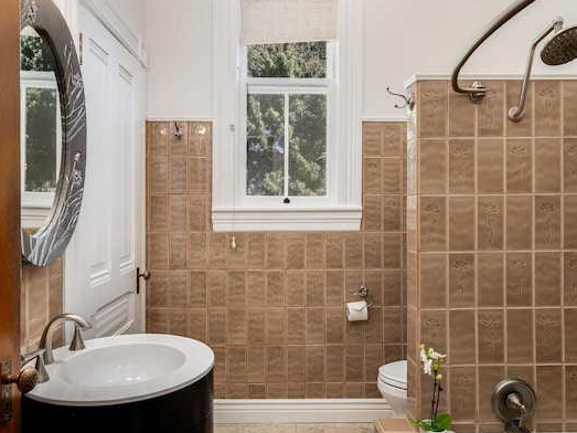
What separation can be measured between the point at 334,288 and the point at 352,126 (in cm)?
97

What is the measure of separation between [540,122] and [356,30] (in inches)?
50.7

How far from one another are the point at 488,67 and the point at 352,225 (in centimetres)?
131

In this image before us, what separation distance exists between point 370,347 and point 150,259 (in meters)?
1.40

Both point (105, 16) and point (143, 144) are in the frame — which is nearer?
point (105, 16)

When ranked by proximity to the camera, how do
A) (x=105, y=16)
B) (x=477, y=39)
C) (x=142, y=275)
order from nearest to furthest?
(x=477, y=39) < (x=105, y=16) < (x=142, y=275)

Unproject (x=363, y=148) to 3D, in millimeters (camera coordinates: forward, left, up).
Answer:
(2499, -445, 404)

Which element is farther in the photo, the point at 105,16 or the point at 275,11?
the point at 275,11

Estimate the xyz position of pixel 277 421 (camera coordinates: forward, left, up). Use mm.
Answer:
(2471, 66, -1202)

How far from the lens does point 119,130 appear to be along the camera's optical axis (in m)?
2.01

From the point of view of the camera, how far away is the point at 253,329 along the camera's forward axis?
247 centimetres

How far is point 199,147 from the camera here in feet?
8.05

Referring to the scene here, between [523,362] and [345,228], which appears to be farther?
[345,228]

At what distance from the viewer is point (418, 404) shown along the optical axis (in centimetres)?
157

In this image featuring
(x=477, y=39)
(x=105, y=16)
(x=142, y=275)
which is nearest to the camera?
(x=477, y=39)

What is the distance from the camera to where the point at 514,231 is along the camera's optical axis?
158 centimetres

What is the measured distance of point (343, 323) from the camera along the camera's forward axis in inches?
98.3

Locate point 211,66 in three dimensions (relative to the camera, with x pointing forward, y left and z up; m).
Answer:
(2.45, 0.46, 0.88)

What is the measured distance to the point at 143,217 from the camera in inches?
94.0

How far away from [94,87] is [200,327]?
1.43 m

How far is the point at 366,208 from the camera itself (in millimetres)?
2499

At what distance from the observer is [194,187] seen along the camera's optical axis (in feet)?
8.04

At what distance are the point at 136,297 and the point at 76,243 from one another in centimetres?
82
